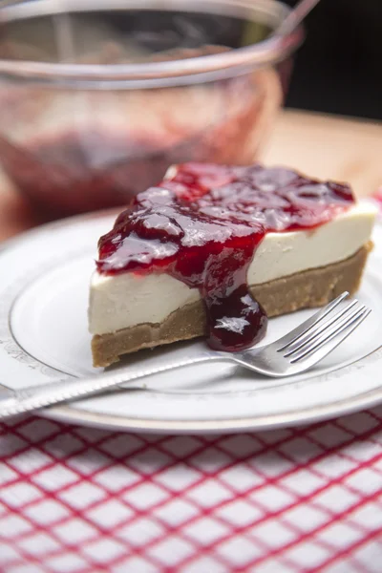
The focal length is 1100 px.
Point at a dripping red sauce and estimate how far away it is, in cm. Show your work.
Position in the image: (217, 236)
Opposite edges: (98, 270), (350, 192)
Span in the image = sqrt((350 - 98)^2 + (270 - 192)^2) = 264 px
True span: about 10.4 cm
Depth = focal length * true span / span in the image = 1100 * 10.4 / 264 = 43.3 cm
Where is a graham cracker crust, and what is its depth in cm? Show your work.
Position in the image: (264, 293)
Opposite edges: (94, 352), (363, 268)
Span in the image = sqrt((363 - 94)^2 + (352 - 268)^2) = 282 px
True span: about 11.6 cm
Depth = focal length * true span / span in the image = 1100 * 11.6 / 282 = 45.2 cm
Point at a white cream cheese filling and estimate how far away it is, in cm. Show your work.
Position in the image: (264, 266)
Opposite edges: (89, 315), (372, 223)
Span in the image = sqrt((372 - 89)^2 + (315 - 223)^2) = 298 px
True span: about 12.0 cm
Depth = focal length * true span / span in the image = 1100 * 12.0 / 298 = 44.3 cm
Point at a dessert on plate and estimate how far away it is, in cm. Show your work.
Position in the image: (223, 258)
Opposite edges: (92, 298), (372, 209)
Span in the image = sqrt((372 - 92)^2 + (298 - 209)^2) = 294 px
True span: about 11.6 cm
Depth = focal length * true span / span in the image = 1100 * 11.6 / 294 = 43.4 cm
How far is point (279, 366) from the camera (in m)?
0.40
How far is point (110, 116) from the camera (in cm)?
54.1
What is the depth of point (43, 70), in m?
0.53
